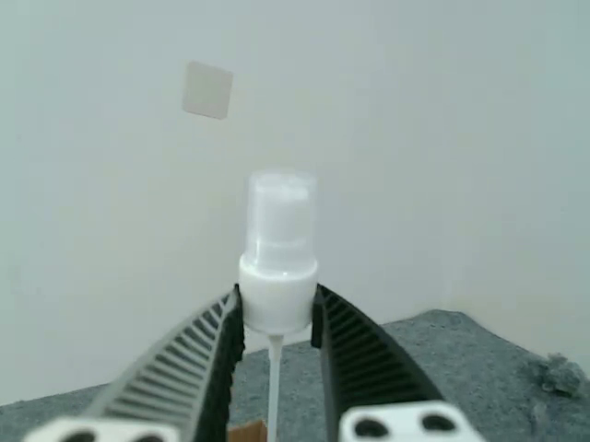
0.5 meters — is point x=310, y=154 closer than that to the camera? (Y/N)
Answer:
N.
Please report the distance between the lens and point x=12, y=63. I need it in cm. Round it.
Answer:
39 centimeters.
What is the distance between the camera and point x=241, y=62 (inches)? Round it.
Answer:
20 inches.
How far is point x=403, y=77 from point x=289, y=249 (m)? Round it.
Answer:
0.61 meters.
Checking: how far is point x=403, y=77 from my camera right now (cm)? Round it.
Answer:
65 centimeters.
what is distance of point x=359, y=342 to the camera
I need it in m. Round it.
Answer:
0.11 meters.
